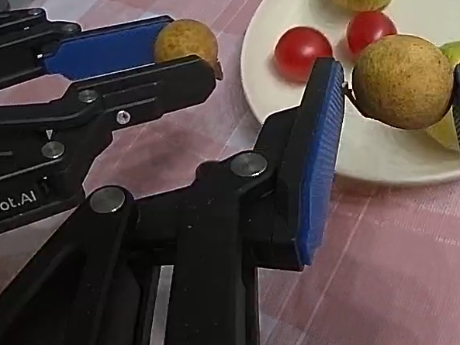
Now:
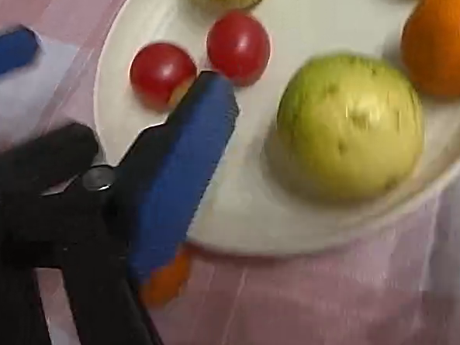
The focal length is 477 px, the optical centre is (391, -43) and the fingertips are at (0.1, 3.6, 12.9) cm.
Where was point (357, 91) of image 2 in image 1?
out of view
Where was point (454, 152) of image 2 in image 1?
out of view
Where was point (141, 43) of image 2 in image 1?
[285, 27]
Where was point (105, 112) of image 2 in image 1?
[252, 79]
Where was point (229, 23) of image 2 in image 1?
[367, 18]
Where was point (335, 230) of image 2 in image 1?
[438, 170]
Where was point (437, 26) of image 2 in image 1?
out of view
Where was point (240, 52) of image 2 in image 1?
[379, 39]
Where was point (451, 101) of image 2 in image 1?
out of view
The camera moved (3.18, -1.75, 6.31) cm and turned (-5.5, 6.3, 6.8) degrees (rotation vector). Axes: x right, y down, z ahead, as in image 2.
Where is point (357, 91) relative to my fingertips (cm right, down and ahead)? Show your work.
Match in image 1: out of view, so can't triangulate
Depth by eye ≈ 13.2 cm
Right of the camera = (x - centre x) * depth / focal length = (357 - 391) * 13.2 / 477 = -0.9 cm
Down from the camera = (y - centre y) * depth / focal length = (91 - (-43)) * 13.2 / 477 = 3.7 cm
From the fingertips = (right, down, depth) - fingertips = (-0.9, 3.7, 13.2) - (0.1, 3.6, 12.9) = (-1.0, 0.1, 0.3) cm
Between the fingers? yes
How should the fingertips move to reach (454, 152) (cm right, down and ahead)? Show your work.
Match in image 1: out of view, so can't triangulate
Depth by eye ≈ 14.8 cm
Right of the camera ≈ 2.1 cm
Down from the camera ≈ 6.5 cm
From the fingertips = (right, down, depth) - fingertips = (2.1, 6.5, 14.8) - (0.1, 3.6, 12.9) = (2.0, 2.9, 1.9) cm
Between the fingers? no
